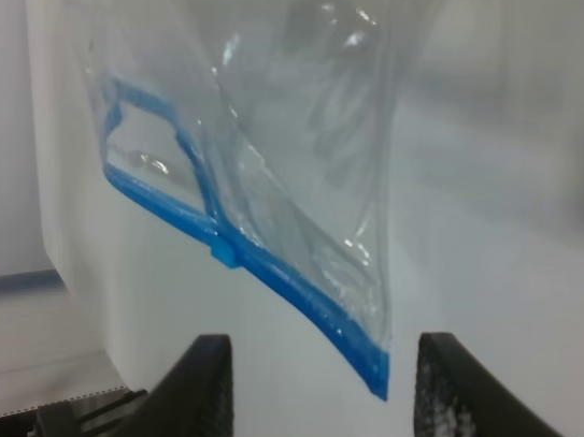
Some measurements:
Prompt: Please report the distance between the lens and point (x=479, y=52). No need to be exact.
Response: 155 mm

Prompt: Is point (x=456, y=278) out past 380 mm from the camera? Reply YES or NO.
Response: NO

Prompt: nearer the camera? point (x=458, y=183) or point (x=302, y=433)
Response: point (x=458, y=183)

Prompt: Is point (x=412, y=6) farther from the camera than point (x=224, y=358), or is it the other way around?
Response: point (x=412, y=6)

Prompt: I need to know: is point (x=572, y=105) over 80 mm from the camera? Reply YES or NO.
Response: YES

